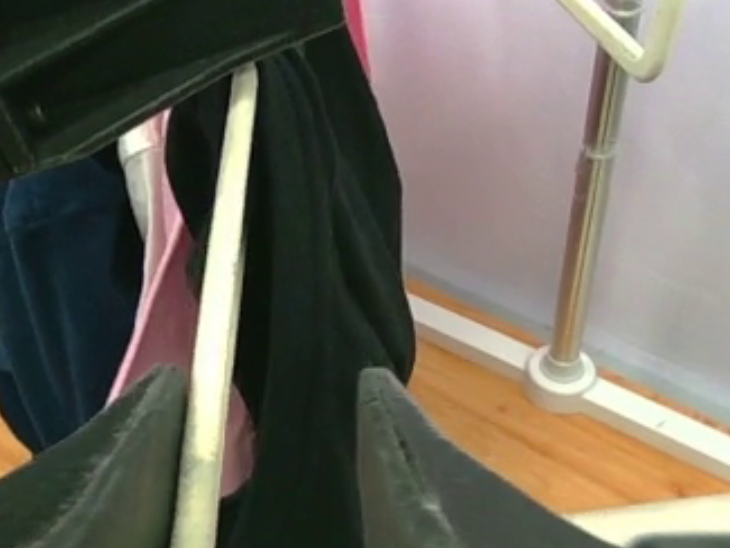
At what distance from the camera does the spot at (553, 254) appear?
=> It's 0.81 meters away.
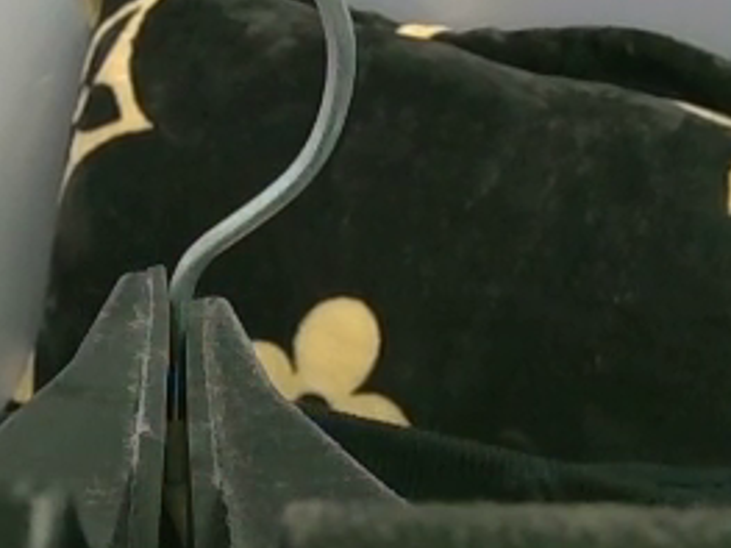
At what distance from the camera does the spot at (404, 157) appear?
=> It's 0.56 meters away.
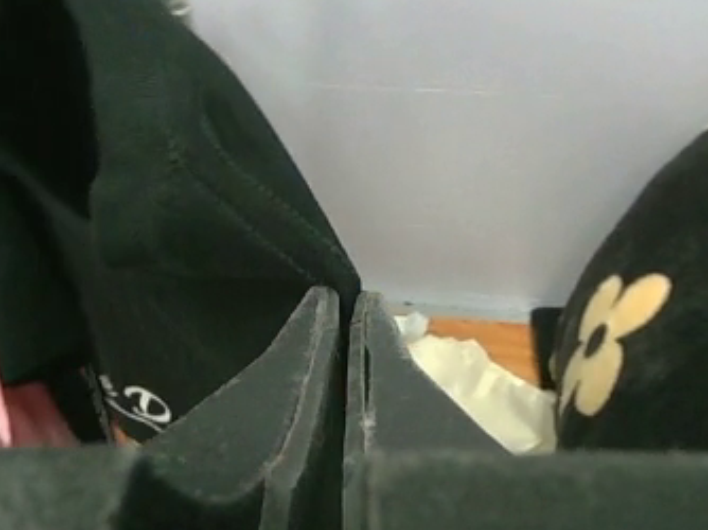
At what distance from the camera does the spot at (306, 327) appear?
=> It's 0.12 meters away.
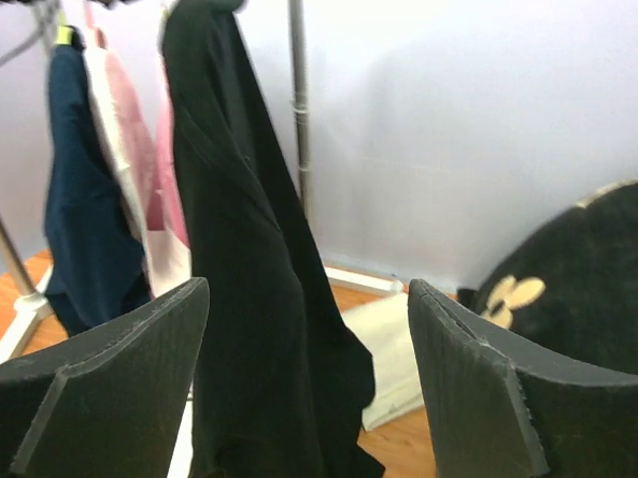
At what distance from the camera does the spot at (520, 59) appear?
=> It's 0.61 meters away.
